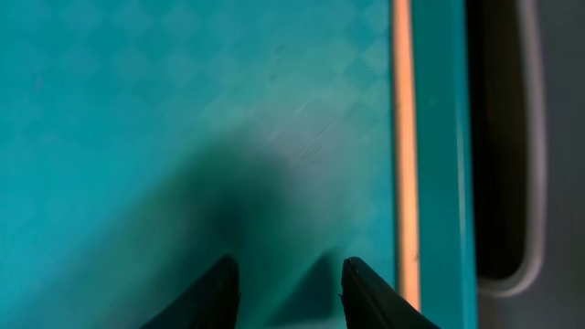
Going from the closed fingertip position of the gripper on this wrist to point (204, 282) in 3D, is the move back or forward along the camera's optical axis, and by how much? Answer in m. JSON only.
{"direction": "back", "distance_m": 0.022}

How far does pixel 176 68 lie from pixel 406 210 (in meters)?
0.104

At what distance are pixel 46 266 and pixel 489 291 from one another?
0.514 ft

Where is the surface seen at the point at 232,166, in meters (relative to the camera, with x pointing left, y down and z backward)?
(0.022, 0.001, -0.112)

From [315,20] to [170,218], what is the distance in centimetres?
9.7

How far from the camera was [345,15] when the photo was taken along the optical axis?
0.122 meters

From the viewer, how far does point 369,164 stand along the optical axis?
11.7cm

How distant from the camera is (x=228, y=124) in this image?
114 mm

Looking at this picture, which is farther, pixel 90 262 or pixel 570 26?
pixel 570 26

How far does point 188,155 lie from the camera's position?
0.111 m

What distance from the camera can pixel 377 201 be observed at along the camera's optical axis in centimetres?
11.5

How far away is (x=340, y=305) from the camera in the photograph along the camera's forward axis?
0.111 meters

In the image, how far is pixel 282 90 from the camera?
0.385 feet

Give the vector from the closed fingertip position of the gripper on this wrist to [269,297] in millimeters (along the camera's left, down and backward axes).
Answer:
(7, 14, -14)

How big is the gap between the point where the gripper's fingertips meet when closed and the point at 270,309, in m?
0.024

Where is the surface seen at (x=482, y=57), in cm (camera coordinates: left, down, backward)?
(-7.1, -3.9, -10.9)

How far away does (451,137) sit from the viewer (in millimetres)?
109

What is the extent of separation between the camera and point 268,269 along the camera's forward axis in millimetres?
110

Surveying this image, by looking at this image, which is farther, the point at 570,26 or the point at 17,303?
the point at 570,26

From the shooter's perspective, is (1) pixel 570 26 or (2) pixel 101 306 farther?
(1) pixel 570 26

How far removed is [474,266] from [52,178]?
155mm

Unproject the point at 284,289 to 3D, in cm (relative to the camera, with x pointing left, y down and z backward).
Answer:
(0.2, 4.7, -10.9)

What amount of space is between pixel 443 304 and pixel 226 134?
102mm

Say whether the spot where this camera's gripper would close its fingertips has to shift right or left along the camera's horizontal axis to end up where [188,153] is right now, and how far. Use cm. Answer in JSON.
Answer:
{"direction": "left", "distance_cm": 3.8}

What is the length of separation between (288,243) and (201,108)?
2.41 inches
